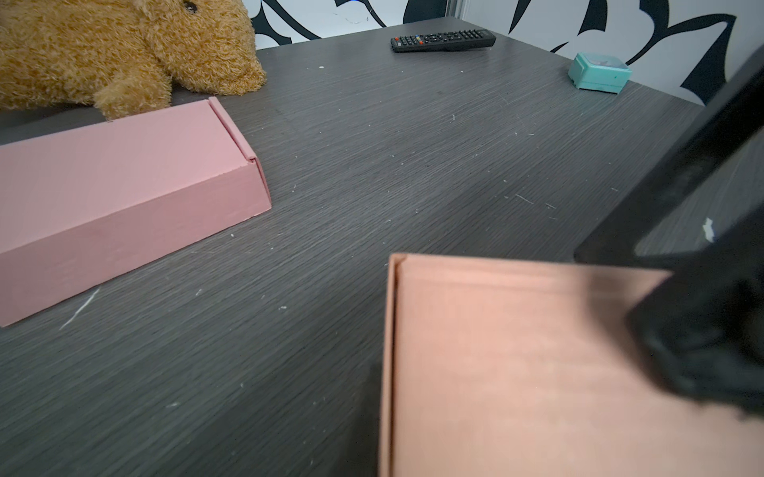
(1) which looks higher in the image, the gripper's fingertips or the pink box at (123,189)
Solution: the pink box at (123,189)
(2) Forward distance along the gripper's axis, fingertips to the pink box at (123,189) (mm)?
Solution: 90
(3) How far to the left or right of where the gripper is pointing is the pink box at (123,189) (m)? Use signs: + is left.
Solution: +0.156
